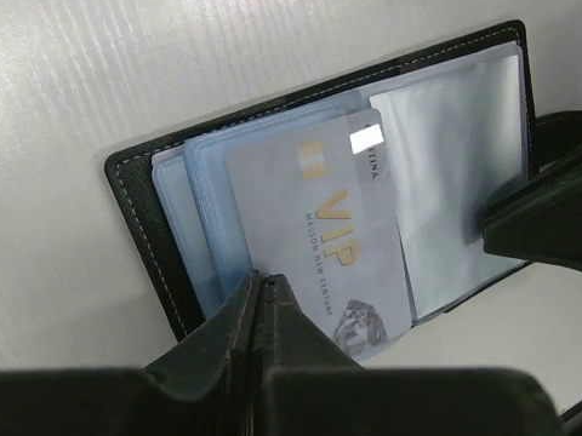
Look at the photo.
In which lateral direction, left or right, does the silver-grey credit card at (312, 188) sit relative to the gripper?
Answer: right
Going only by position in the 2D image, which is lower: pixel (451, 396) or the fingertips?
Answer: pixel (451, 396)
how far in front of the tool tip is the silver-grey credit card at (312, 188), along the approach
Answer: around 0.024 m
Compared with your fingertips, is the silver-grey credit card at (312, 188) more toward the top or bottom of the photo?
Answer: top
